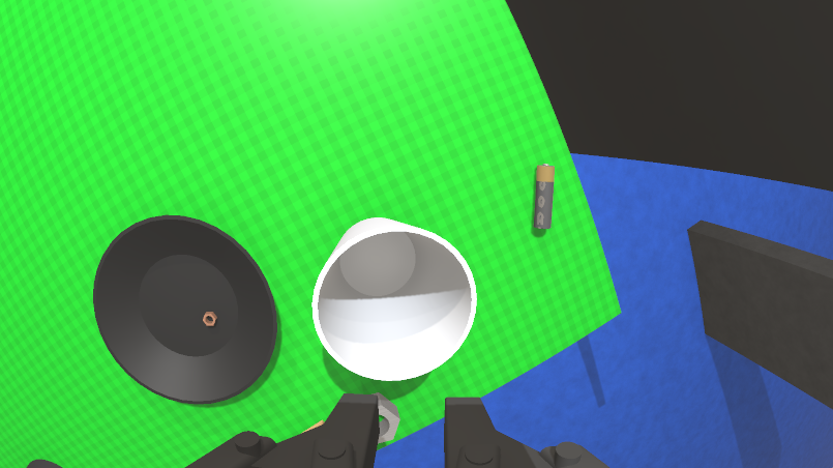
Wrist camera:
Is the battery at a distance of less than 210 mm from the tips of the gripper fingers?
no

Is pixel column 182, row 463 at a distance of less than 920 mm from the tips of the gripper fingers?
yes

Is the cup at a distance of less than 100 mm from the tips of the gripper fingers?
no

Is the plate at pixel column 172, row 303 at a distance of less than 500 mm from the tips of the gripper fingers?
yes

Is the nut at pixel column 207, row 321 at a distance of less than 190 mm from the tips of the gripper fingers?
no

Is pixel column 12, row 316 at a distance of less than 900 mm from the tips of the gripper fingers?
yes

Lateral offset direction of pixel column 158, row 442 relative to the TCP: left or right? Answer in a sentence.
The side of the gripper that pixel column 158, row 442 is on is the left.

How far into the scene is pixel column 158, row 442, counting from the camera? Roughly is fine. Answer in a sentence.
Measured from the camera, pixel column 158, row 442 is 329 mm away.

